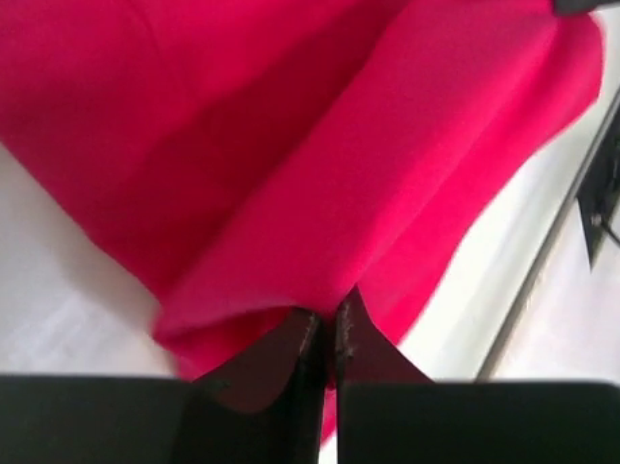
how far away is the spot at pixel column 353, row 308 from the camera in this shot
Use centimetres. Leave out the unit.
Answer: 11.6
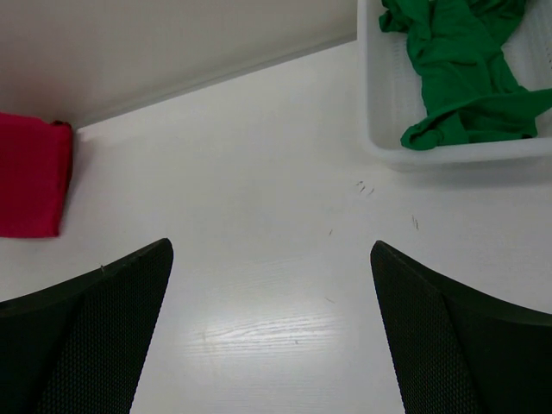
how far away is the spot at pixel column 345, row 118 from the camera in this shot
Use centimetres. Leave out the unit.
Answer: 56.1
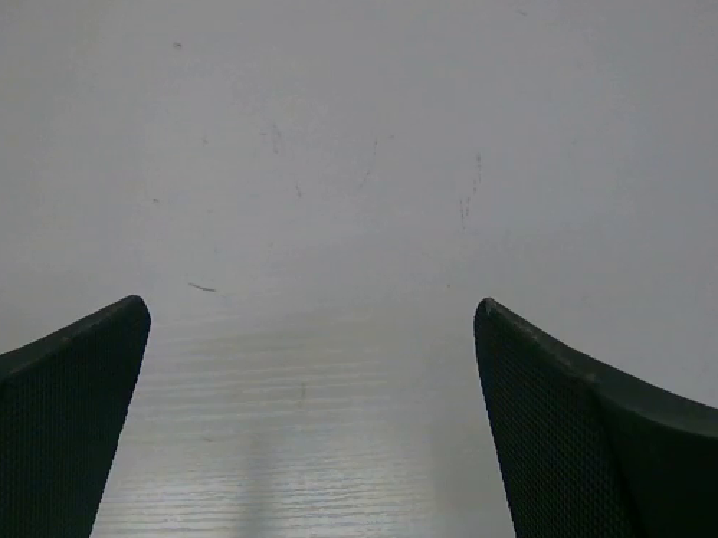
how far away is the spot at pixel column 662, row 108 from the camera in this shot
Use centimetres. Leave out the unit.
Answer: 29.7
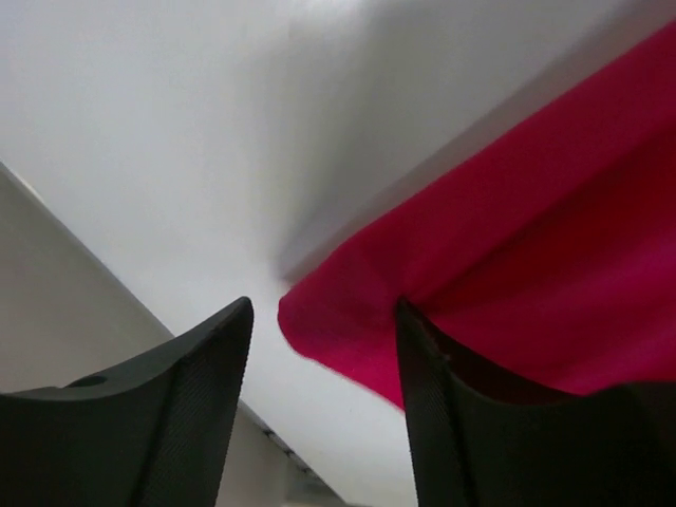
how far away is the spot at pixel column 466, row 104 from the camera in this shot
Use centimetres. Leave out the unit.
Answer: 9.7
